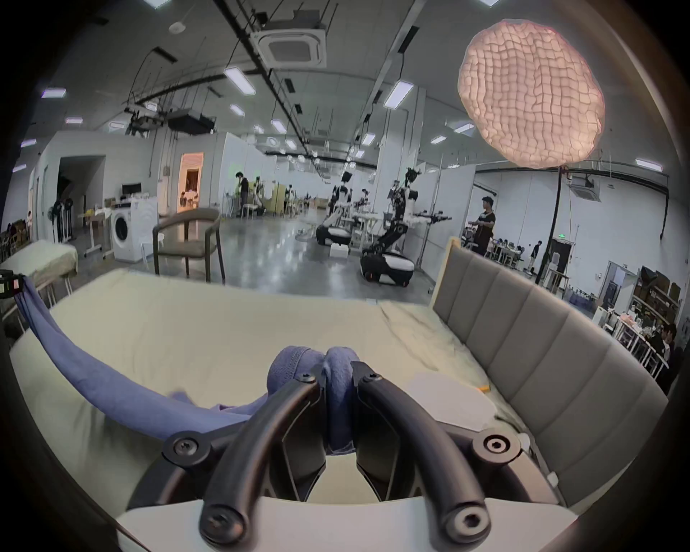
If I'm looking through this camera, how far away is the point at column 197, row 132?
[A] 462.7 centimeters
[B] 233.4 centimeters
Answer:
A
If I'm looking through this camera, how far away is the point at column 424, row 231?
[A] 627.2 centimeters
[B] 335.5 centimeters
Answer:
B
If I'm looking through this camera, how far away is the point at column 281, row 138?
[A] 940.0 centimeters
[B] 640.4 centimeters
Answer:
B
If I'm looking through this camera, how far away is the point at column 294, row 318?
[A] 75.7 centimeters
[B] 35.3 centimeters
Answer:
A
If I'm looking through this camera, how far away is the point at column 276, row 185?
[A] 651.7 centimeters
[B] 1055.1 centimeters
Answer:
A
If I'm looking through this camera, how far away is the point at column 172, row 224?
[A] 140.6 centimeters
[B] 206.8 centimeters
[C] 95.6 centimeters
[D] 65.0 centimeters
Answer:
A
